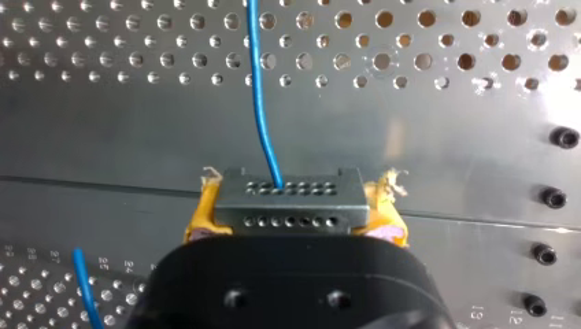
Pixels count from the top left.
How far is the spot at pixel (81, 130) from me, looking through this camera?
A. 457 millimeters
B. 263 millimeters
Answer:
B
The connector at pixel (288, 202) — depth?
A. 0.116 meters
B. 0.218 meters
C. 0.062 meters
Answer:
A
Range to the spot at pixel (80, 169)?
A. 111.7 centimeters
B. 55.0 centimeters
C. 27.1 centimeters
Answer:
C
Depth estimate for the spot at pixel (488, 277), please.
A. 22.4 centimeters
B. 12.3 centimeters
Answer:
A
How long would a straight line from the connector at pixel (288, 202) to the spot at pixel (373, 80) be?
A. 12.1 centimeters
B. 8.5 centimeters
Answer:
A
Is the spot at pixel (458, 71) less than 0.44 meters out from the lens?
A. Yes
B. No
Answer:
A
